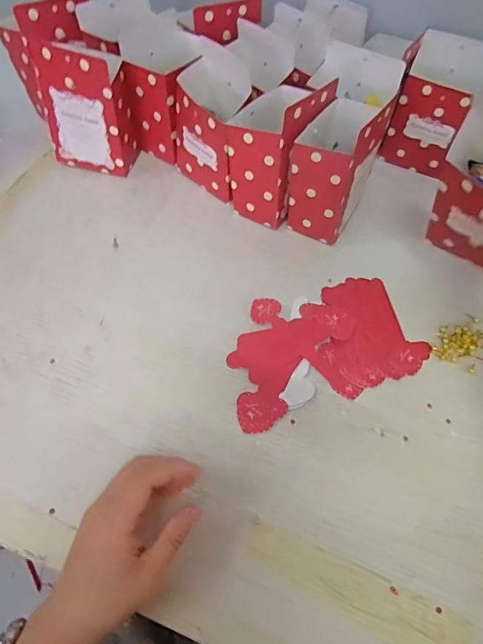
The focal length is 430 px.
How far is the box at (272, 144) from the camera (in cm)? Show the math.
Edges: (334, 80), (272, 228)
True size: about 19.0 cm
Apparent size = sqrt((334 - 272)^2 + (228 - 80)^2) = 160 px
Depth = focal length * true size / apparent size = 430 * 19.0 / 160 = 51.1 cm
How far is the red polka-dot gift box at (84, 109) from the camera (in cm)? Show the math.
Edges: (73, 45), (102, 172)
True size: about 16.1 cm
Apparent size = sqrt((102 - 73)^2 + (172 - 45)^2) = 130 px
Depth = focal length * true size / apparent size = 430 * 16.1 / 130 = 53.3 cm
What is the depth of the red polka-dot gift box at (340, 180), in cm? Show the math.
Edges: (354, 100), (301, 234)
True size: about 16.8 cm
Apparent size = sqrt((354 - 301)^2 + (234 - 100)^2) = 144 px
Depth = focal length * true size / apparent size = 430 * 16.8 / 144 = 50.2 cm
